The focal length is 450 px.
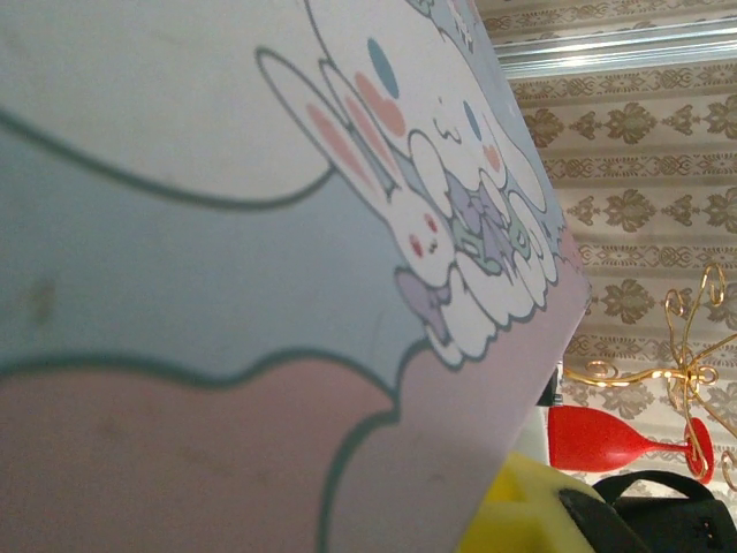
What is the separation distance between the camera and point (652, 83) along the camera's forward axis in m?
0.703

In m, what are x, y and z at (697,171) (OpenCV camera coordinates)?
(0.490, -0.160, 0.670)

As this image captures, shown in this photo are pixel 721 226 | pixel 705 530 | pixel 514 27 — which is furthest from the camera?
pixel 514 27

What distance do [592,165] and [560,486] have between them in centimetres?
75.8

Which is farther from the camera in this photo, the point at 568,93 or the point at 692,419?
the point at 568,93

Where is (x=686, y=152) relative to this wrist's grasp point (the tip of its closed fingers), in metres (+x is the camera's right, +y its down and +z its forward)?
(0.478, -0.224, 0.583)

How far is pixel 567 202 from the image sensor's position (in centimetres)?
72.0

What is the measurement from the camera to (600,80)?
72.6cm

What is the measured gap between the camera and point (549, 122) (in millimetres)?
743

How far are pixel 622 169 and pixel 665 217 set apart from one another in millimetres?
96

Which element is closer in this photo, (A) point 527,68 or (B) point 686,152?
(B) point 686,152

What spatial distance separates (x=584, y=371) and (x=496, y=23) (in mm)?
554

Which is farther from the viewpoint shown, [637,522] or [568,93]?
[568,93]

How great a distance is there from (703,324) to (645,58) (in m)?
0.421

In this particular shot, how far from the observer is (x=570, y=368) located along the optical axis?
0.681 metres

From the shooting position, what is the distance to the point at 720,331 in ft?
2.091

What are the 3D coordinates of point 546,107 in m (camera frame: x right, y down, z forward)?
(0.291, -0.284, 0.747)

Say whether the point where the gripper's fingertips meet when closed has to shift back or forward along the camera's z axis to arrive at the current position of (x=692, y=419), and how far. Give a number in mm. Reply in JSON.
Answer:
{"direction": "forward", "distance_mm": 446}

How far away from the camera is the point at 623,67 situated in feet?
2.354

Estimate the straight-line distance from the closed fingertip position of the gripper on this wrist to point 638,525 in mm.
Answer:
195

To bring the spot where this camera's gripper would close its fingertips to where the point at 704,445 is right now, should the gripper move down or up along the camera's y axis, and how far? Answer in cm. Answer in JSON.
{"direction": "down", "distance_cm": 16.6}

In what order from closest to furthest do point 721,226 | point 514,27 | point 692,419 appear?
point 692,419
point 721,226
point 514,27

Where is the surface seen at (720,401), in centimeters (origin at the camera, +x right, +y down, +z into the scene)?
(49.2, 17.6, 62.8)

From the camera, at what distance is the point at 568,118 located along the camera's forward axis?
73.5 cm

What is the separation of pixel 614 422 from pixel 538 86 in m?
0.542

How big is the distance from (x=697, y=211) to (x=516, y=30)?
393mm

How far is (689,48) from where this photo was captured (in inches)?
26.66
